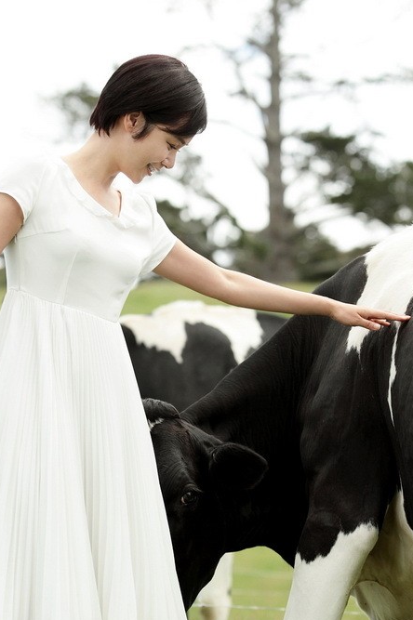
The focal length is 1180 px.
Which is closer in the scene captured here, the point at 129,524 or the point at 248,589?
the point at 129,524

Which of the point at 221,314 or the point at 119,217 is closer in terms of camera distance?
the point at 119,217

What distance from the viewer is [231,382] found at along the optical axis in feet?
15.2

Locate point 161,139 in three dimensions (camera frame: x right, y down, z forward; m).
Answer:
(-0.14, -0.54, 3.72)

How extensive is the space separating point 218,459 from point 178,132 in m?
1.17

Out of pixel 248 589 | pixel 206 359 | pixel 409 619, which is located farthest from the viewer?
pixel 248 589

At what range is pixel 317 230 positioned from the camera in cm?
3408

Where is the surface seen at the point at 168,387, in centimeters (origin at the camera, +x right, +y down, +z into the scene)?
(-27, 55, 836)

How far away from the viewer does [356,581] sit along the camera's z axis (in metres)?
3.92

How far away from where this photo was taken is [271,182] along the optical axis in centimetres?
3087

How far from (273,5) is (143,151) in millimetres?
27987

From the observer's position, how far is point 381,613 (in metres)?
4.27

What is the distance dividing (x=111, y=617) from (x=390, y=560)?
1081mm

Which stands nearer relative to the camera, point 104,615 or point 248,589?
point 104,615

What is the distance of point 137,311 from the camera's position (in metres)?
25.2

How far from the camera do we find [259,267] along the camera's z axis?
32.3m

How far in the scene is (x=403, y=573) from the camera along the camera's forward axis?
3991mm

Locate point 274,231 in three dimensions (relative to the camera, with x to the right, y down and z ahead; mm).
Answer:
(1806, -2063, 31180)

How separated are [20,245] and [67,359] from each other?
374 mm

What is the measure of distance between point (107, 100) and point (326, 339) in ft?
4.10

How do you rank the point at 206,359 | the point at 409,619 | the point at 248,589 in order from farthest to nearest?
the point at 248,589 → the point at 206,359 → the point at 409,619

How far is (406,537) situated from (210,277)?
3.66 feet

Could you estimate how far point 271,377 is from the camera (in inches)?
178
